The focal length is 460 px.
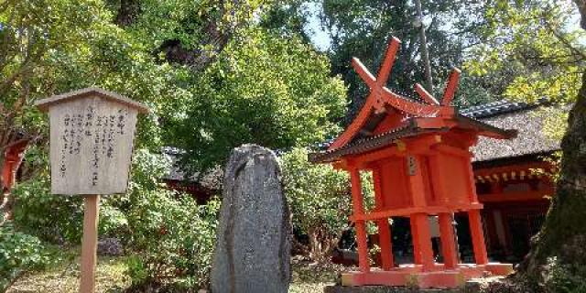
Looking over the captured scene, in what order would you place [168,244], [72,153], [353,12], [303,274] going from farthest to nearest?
[353,12], [303,274], [168,244], [72,153]

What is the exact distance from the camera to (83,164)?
4.95 metres

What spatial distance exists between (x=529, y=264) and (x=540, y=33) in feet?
15.7

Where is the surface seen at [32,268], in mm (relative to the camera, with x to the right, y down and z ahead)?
(-3511, 1648, 6250)

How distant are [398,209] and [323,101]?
471 inches

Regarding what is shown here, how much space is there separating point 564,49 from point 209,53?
370 inches

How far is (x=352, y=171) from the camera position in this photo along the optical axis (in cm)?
898

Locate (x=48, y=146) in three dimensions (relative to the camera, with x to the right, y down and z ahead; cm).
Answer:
(-404, 1, 766)

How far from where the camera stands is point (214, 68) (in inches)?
616

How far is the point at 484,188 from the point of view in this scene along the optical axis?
1434cm

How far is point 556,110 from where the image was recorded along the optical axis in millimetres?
12203

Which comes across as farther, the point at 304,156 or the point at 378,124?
the point at 304,156

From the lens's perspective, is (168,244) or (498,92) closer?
(168,244)

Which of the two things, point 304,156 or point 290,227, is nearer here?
point 290,227

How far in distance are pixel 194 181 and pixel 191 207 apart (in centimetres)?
788

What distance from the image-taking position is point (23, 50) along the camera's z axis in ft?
25.6

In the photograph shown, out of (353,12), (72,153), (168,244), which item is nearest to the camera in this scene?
(72,153)

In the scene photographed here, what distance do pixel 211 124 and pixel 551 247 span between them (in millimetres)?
11047

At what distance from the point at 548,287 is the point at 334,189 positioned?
24.3 ft

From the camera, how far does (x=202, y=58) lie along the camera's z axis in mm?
14547

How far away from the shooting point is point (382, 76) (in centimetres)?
848

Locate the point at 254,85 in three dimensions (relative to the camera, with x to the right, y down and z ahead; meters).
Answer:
(-1.34, -2.09, 15.91)

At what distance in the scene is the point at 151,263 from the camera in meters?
9.12
